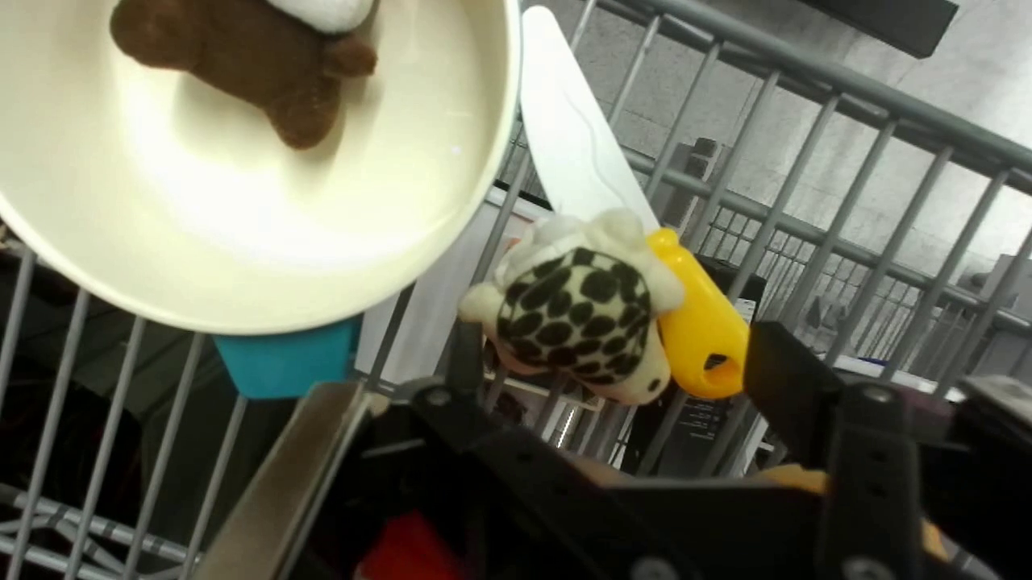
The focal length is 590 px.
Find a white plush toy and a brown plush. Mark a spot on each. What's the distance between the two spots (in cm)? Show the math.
White plush toy: pixel (573, 309), depth ≈ 16.5 cm
Brown plush: pixel (257, 64), depth ≈ 15.0 cm
Gap in the image plane ≈ 10.3 cm
Depth gap = 16.5 − 15.0 = 1.5 cm
Total distance = √(gap in the image plane² + depth gap²) = √(10.3² + 1.5²) = 10.4 cm
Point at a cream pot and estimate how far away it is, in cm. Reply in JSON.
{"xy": [420, 201], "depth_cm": 17.8}
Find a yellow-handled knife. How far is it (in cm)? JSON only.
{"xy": [700, 325], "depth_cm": 18.1}
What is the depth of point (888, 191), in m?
0.912
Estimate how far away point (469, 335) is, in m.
0.150
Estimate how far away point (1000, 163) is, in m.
0.187
